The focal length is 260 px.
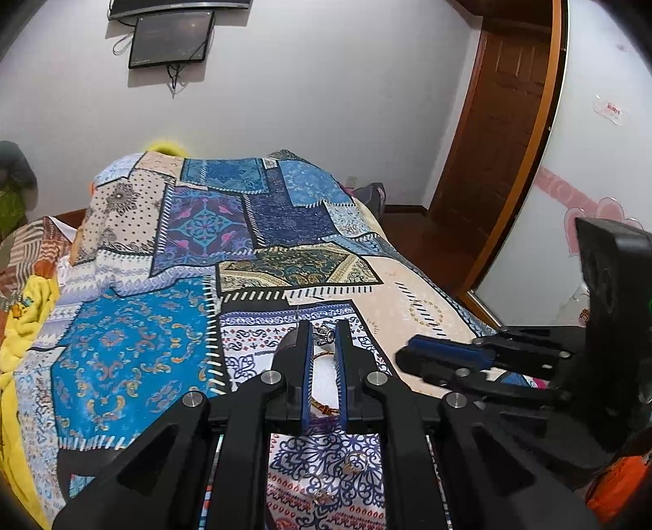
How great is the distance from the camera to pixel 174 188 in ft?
1.647

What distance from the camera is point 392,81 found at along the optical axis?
131.9 cm

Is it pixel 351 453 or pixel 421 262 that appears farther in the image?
pixel 421 262

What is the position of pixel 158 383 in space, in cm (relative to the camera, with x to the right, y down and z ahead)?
(-15.7, 11.1, 18.4)

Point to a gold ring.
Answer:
[353, 457]

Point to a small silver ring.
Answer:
(325, 336)

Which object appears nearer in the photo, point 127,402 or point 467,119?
point 127,402

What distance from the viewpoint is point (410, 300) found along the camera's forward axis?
0.366 metres

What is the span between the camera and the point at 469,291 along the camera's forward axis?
1.203 meters

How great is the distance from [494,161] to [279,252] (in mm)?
1744

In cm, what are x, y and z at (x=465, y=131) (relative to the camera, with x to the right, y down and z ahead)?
(109.6, -104.6, 160.6)

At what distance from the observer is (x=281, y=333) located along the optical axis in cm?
26.5

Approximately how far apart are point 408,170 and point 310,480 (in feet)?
6.824

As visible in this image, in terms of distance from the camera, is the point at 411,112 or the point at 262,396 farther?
the point at 411,112

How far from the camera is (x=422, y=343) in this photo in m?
0.151

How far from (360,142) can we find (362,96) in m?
0.318

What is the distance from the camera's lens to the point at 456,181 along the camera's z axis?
5.864 ft

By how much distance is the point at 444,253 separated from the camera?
1789 mm

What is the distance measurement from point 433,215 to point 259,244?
195.4cm
